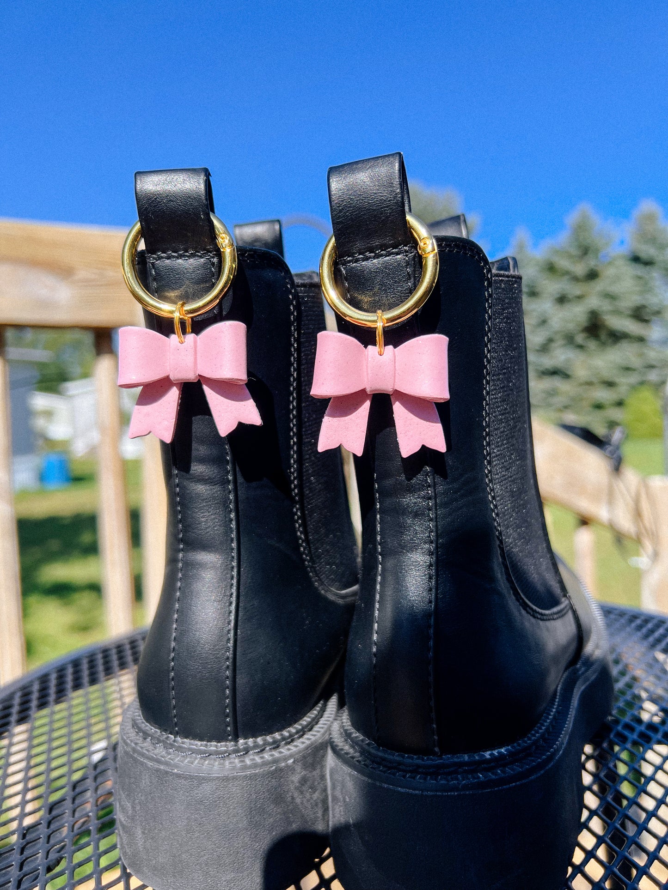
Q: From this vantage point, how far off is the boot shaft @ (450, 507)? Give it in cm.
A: roughly 19.4 centimeters
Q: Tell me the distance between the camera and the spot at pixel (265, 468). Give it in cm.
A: roughly 20.7 centimeters
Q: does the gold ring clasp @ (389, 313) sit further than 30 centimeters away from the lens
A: no
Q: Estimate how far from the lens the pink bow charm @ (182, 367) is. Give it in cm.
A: roughly 18.5 centimeters
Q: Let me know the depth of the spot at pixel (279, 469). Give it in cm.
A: roughly 21.1 centimeters
